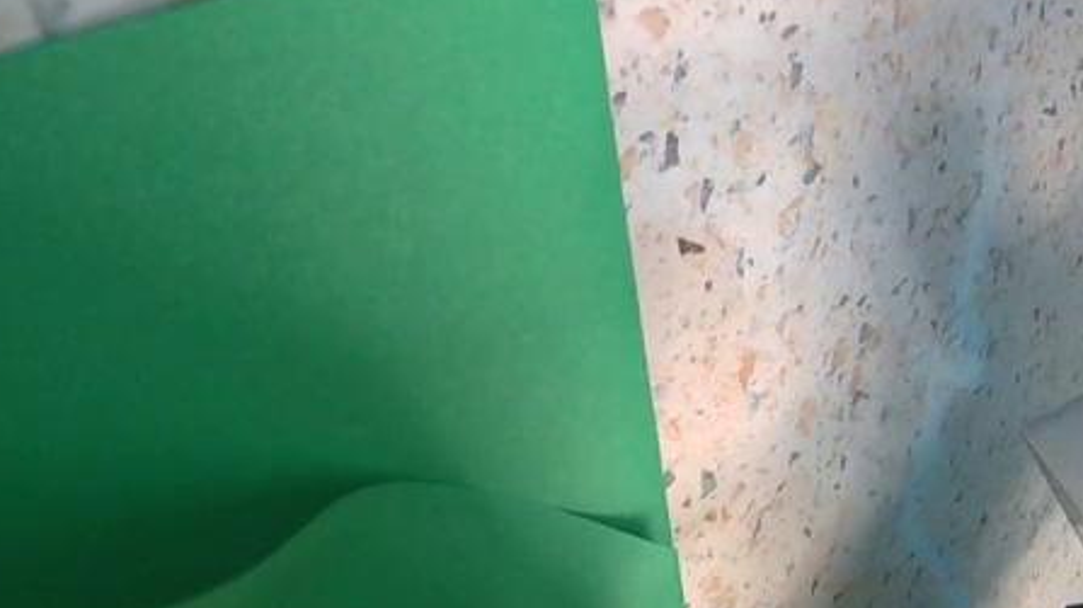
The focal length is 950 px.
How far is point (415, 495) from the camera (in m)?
0.073
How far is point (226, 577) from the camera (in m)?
0.064
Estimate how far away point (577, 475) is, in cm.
8.7
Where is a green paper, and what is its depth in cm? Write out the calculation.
Pixel: (185, 274)
Edge pixels: (158, 14), (237, 571)
Span in pixels = √((237 - 158)² + (571 - 14)²) = 563 px
True span ≈ 3.5 cm
Depth = focal length · true span / span in pixels = 950 · 3.5 / 563 = 5.9 cm
